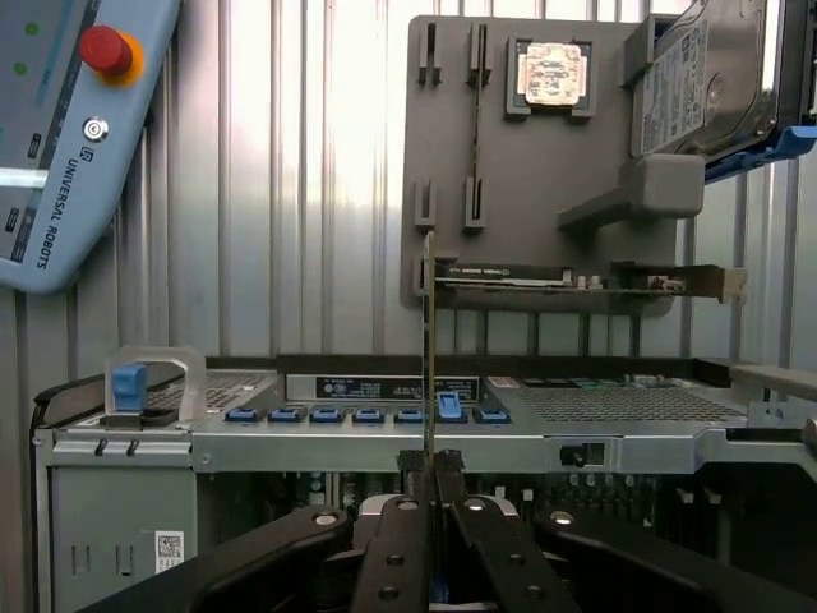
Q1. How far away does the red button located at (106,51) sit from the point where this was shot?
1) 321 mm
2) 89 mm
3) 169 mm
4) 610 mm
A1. 1

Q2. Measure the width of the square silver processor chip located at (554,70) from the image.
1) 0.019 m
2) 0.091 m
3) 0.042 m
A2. 3

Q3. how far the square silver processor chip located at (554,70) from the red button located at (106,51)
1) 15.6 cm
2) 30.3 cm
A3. 2

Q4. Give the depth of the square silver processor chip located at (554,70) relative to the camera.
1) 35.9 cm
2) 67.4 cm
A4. 1

